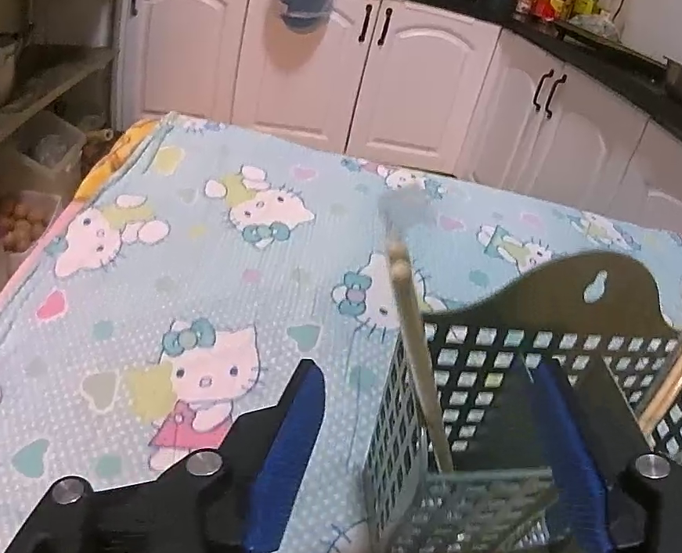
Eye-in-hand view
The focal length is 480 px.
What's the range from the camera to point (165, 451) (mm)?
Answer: 247 mm or so.
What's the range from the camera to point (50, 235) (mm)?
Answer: 371 mm or so.
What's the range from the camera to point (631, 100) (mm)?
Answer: 764 mm or so.
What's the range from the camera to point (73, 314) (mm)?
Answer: 308 mm or so.
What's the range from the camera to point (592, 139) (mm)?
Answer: 912 mm or so.
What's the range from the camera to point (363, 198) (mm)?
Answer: 503 mm or so.
